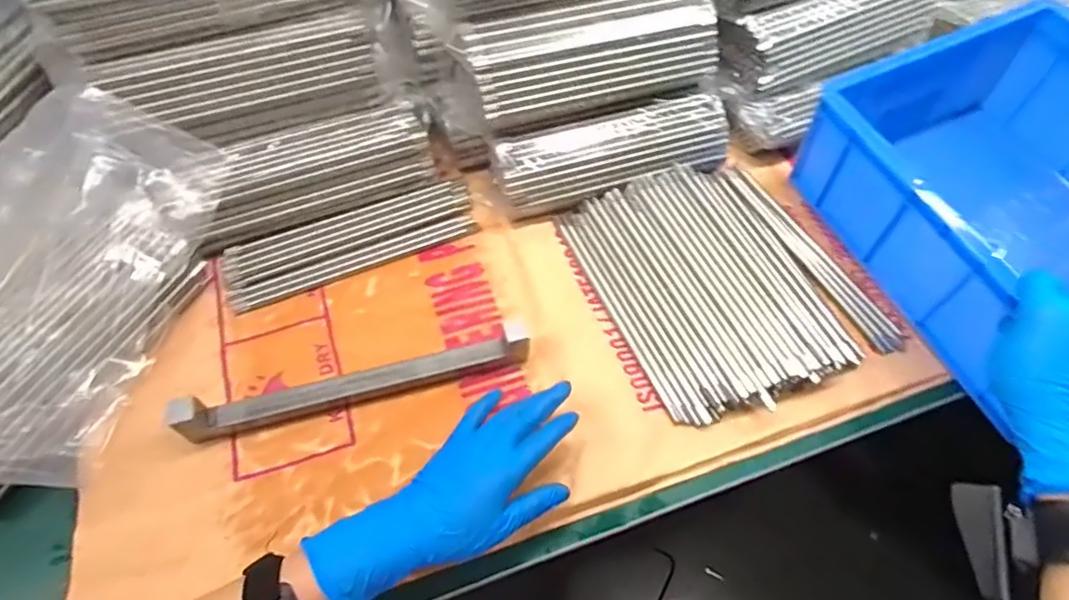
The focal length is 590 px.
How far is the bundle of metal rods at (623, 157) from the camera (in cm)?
60.0
